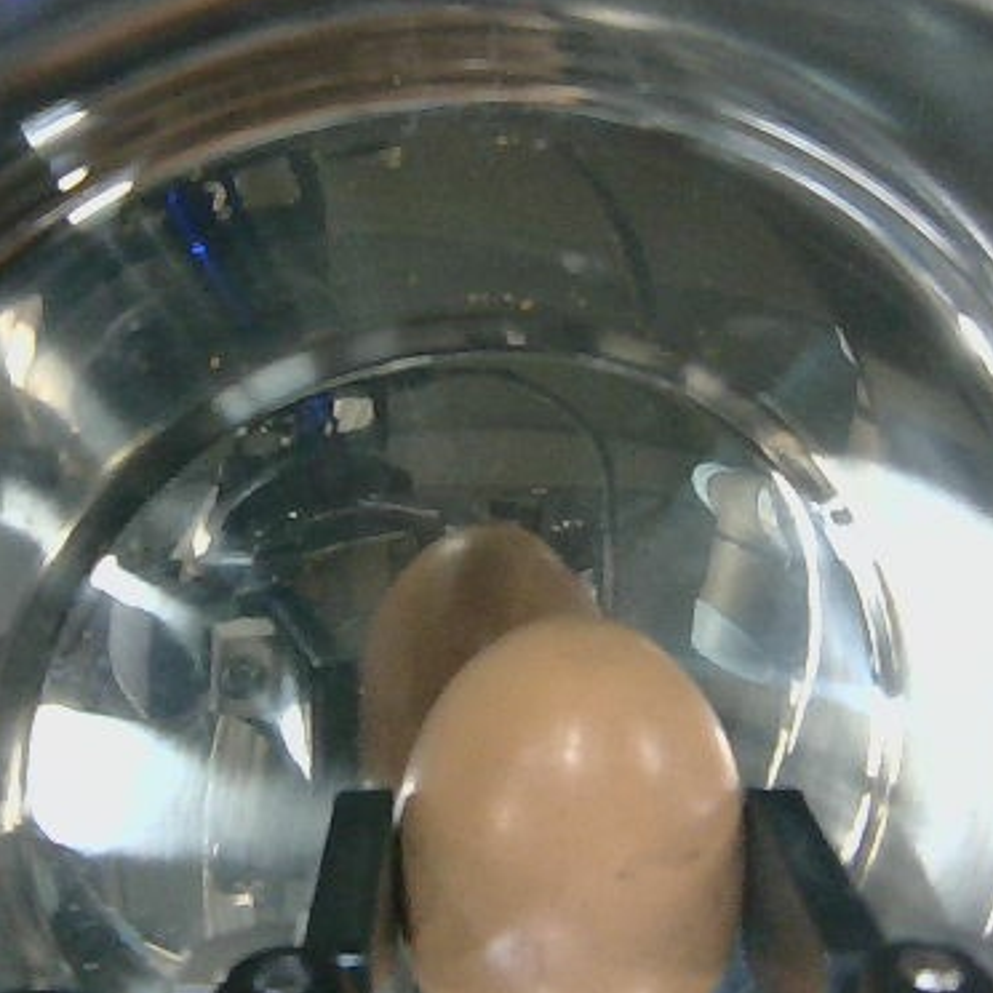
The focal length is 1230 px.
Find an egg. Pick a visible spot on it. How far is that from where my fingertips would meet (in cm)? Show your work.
Where the fingertips would meet: at (567, 863), depth ≈ 16.0 cm
Egg: at (567, 796), depth ≈ 13.4 cm
Ahead = object depth - fingertip depth = 13.4 - 16.0 = -2.6 cm
Right of the fingertips ≈ -0.2 cm
Down from the fingertips ≈ -1.7 cm
Total distance = sqrt(ahead^2 + right^2 + down^2) = sqrt((-2.6)^2 + (-0.2)^2 + (-1.7)^2) = 3.1 cm
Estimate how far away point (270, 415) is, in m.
0.177
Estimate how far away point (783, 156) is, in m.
0.161
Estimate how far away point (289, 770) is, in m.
0.186
